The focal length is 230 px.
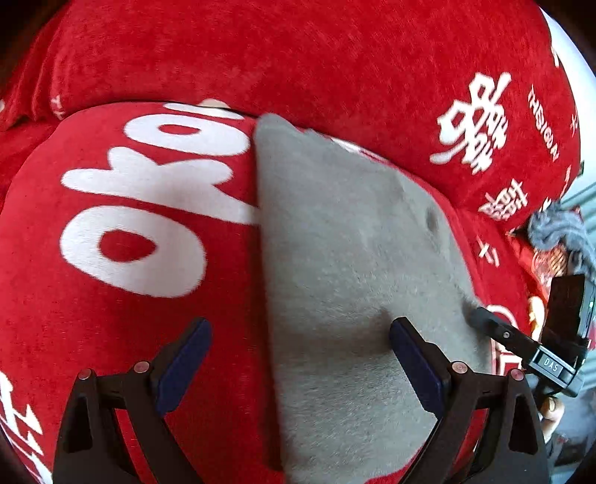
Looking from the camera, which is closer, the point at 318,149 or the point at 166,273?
the point at 166,273

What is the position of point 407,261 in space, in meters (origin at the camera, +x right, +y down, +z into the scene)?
(0.082, 0.006, 0.161)

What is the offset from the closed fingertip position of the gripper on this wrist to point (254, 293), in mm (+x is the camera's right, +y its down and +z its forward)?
(-29, -9, 17)

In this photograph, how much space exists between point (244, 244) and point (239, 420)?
119 millimetres

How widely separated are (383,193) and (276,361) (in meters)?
0.17

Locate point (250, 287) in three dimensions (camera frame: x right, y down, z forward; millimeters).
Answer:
(-33, 22, 148)

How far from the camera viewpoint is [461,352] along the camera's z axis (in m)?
0.13

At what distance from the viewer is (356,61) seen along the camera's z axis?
160 millimetres

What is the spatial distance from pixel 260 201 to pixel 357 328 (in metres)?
0.11

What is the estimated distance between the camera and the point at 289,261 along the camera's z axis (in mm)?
131

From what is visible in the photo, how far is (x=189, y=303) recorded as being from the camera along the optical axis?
12.8 centimetres

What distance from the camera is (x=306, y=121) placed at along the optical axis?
24.1 centimetres

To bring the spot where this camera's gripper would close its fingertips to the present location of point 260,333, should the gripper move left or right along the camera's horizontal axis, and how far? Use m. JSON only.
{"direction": "left", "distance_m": 0.025}

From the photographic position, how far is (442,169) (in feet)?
0.99

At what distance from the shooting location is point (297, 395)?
0.10 m

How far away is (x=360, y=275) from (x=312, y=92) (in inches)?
7.61

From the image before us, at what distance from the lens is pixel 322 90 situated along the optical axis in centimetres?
19.4

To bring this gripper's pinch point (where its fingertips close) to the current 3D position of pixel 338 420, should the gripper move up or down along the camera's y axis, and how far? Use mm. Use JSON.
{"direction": "down", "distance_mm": 47}

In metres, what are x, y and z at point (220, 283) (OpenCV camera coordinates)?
(-0.051, 0.019, 0.142)

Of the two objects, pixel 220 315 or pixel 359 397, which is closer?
pixel 359 397

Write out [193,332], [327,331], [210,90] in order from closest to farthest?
[193,332] → [327,331] → [210,90]

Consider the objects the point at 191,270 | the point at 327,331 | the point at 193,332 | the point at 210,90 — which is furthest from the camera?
the point at 210,90

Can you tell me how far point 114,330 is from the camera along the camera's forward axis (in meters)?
0.10

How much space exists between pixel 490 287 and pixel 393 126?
1.362ft

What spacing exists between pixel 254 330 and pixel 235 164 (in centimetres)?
14.4

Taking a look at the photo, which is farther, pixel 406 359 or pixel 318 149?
pixel 318 149

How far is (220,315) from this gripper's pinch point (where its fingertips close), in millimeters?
49
